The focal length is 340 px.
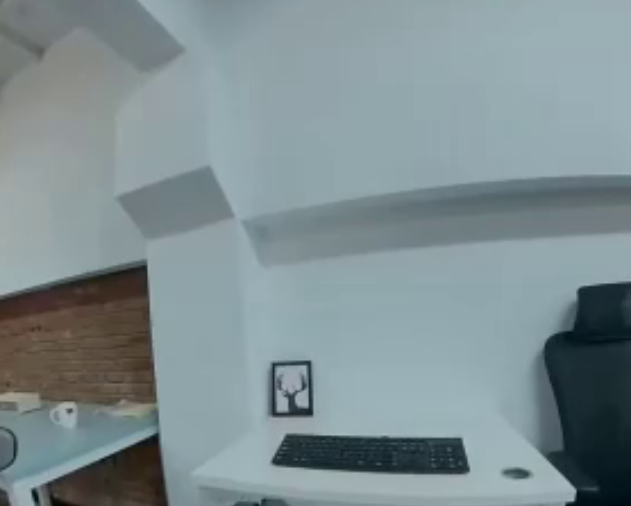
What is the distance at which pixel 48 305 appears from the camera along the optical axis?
1471mm

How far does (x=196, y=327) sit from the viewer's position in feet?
3.449

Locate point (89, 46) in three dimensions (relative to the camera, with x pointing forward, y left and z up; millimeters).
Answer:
(1544, 1150, 1179)

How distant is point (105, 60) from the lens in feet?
4.851

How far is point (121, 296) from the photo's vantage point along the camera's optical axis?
4.483 feet

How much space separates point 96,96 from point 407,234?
1544 millimetres

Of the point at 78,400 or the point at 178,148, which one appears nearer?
the point at 178,148

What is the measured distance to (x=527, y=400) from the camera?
3.083 ft

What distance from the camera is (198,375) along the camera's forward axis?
3.343 ft

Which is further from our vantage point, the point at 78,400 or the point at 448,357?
the point at 78,400

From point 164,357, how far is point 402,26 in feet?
4.561

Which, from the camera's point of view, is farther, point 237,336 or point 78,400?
point 78,400

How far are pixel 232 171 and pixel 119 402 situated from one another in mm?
1125

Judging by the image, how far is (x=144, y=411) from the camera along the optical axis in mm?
1112

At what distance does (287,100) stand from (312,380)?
947 mm

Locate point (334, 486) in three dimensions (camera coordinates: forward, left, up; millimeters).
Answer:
(531, -46, -421)

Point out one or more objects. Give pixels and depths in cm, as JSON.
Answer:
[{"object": "keyboard", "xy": [371, 454], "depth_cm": 63.9}]

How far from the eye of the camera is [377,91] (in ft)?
3.540
